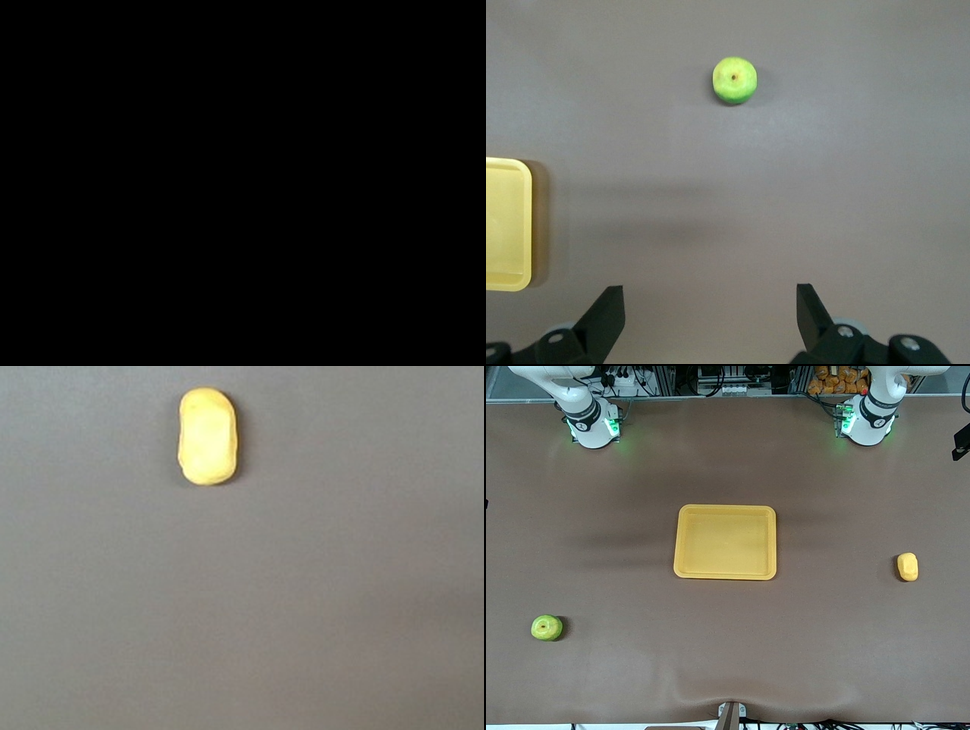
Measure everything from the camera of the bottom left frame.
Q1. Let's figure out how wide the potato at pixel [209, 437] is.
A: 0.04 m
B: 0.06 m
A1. B: 0.06 m

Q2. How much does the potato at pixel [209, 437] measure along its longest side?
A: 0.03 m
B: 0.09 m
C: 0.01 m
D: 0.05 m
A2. B: 0.09 m

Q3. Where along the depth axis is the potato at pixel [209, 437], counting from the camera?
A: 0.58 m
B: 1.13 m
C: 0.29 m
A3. A: 0.58 m

